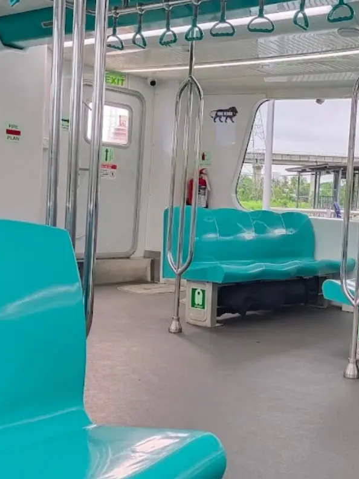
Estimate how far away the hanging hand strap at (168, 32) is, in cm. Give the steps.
Endpoints: (170, 0), (162, 45)
True span: about 28.8 cm
Span in the image = sqrt((170 - 162)^2 + (45 - 0)^2) = 46 px
Focal length: about 640 px
Depth = focal length * true span / span in the image = 640 * 28.8 / 46 = 400.7 cm
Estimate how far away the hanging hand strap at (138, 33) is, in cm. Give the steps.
Endpoints: (137, 5), (141, 49)
True span: about 24.6 cm
Span in the image = sqrt((141 - 137)^2 + (49 - 5)^2) = 44 px
Depth = focal length * true span / span in the image = 640 * 24.6 / 44 = 357.8 cm
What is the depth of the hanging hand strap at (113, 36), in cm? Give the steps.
Endpoints: (113, 8), (121, 50)
True span: about 32.8 cm
Span in the image = sqrt((121 - 113)^2 + (50 - 8)^2) = 43 px
Depth = focal length * true span / span in the image = 640 * 32.8 / 43 = 488.2 cm
